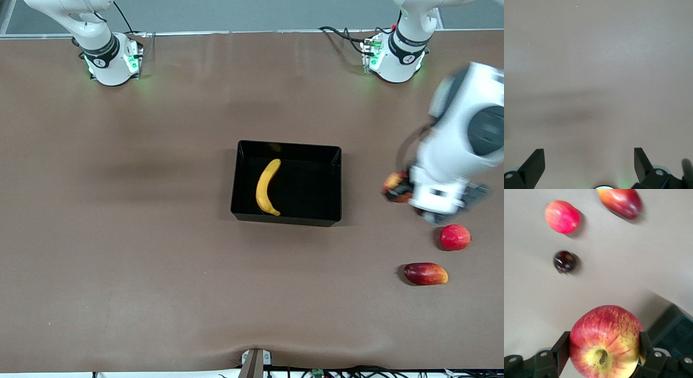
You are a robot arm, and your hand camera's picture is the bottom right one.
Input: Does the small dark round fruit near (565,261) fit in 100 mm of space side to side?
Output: yes
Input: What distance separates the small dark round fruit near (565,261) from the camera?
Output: 390 mm
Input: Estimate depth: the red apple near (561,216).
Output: 348 mm
